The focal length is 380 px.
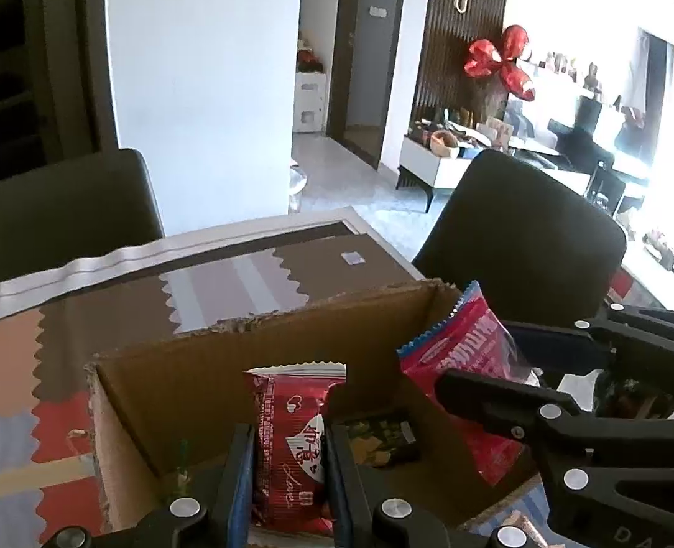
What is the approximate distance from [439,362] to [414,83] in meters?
2.499

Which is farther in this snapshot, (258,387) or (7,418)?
(7,418)

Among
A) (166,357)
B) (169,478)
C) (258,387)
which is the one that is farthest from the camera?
(169,478)

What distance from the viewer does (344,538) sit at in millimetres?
65

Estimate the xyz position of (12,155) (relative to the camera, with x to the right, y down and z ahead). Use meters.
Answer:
(-1.229, -0.544, 1.053)

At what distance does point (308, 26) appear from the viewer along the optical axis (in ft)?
10.451

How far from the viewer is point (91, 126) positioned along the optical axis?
101.0 centimetres

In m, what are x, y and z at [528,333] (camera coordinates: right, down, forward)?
(0.079, 0.021, 0.141)

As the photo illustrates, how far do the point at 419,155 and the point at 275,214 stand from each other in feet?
4.056

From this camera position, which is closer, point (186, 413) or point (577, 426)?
point (577, 426)

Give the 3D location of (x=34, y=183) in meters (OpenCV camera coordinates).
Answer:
(-0.491, -0.179, 0.481)

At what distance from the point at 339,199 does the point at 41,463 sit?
7.358ft

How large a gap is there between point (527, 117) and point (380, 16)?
4.952 feet

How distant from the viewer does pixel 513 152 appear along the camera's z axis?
2.708 metres

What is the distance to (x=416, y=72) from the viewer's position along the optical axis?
2178mm

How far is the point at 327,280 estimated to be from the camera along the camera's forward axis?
487 mm

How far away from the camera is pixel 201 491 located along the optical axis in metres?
0.075

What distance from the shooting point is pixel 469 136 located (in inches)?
86.65

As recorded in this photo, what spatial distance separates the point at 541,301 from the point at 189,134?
1.103m

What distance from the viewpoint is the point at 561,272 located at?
623 millimetres

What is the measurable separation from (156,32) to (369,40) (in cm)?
252.4

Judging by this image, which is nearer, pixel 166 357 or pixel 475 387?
pixel 475 387

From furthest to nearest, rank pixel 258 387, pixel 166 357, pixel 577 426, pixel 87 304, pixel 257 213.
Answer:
pixel 257 213 > pixel 87 304 > pixel 166 357 > pixel 258 387 > pixel 577 426
